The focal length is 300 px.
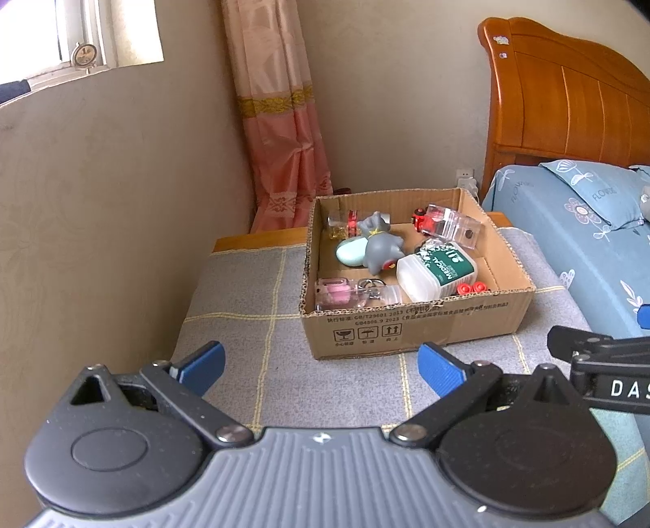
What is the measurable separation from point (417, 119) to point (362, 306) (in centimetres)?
102.4

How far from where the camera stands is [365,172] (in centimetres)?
122.6

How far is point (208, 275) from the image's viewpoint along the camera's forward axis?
46.1cm

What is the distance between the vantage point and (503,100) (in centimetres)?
81.9

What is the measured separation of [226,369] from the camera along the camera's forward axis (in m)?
0.328

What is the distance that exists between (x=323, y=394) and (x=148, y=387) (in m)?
0.242

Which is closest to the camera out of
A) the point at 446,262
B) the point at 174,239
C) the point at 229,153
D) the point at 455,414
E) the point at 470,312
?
the point at 455,414

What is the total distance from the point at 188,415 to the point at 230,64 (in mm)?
964

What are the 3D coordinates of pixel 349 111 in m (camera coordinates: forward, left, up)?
(1.061, -0.109, 0.630)

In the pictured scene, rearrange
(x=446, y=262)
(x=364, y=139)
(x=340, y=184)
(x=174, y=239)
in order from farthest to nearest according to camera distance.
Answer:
(x=340, y=184) → (x=364, y=139) → (x=174, y=239) → (x=446, y=262)

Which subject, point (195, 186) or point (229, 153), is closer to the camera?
point (195, 186)

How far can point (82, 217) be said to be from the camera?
0.877ft

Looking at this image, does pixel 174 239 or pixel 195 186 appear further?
pixel 195 186

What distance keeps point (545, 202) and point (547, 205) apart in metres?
0.015

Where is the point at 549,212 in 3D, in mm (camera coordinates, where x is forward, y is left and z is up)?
(703, -679, 183)

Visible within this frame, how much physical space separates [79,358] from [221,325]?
0.194 meters

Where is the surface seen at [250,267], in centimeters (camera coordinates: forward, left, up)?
(46.4, 11.0, 0.9)

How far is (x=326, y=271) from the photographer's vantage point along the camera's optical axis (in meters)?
0.413

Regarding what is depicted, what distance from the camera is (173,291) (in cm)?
47.6

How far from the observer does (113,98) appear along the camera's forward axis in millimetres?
294

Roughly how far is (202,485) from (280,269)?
0.418 meters

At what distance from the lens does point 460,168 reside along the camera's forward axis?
1.190 m

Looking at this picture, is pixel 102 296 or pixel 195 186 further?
pixel 195 186
